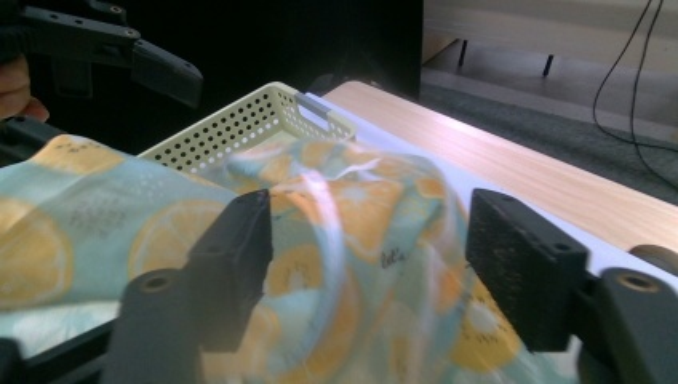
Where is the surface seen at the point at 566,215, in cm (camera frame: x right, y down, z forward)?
(24.5, 2.5, 37.0)

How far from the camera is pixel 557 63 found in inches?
62.22

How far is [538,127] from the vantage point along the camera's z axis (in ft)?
4.476

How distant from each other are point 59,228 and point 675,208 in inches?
19.67

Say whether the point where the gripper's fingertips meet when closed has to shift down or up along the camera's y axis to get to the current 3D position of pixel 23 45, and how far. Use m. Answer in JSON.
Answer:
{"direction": "up", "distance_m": 0.081}

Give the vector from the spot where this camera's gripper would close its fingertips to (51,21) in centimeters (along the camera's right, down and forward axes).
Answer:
(-15.6, -9.4, 6.5)

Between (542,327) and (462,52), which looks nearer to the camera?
(542,327)

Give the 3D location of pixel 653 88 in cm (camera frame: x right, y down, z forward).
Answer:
(119.2, -38.9, 130.8)

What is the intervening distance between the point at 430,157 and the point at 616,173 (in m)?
1.042

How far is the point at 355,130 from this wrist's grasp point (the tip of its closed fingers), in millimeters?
322

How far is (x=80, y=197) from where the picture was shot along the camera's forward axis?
101 millimetres

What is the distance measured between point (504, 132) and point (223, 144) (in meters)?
1.224

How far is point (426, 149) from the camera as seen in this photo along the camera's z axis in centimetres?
49.6

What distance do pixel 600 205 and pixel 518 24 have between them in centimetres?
121.9

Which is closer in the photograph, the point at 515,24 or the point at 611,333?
the point at 611,333

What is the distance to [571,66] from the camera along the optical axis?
5.034 feet

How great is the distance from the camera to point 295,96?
19.07 inches

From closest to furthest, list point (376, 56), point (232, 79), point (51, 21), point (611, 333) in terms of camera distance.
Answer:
point (611, 333)
point (51, 21)
point (232, 79)
point (376, 56)

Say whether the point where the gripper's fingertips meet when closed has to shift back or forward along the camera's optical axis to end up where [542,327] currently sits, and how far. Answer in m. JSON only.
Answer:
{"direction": "back", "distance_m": 0.042}

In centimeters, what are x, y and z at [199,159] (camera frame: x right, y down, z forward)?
(-20.5, -4.8, 51.0)

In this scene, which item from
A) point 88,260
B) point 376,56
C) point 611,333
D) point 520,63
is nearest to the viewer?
point 611,333

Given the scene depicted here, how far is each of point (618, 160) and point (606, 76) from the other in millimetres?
385

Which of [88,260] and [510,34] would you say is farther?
[510,34]

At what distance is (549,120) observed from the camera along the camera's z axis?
1371mm

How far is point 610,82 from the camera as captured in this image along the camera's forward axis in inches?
54.24

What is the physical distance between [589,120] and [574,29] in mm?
340

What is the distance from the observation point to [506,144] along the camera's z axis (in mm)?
475
